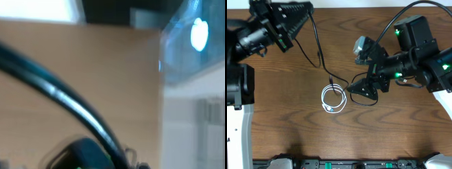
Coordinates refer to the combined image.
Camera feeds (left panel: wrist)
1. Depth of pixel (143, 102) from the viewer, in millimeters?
About 976 millimeters.
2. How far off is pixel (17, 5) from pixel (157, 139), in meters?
About 0.796 meters.
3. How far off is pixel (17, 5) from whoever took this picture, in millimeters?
About 930 millimeters.
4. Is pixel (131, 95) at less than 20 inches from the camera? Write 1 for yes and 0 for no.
0
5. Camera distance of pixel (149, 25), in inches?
About 41.9 inches.
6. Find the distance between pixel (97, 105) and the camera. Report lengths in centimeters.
About 97.9 centimeters.
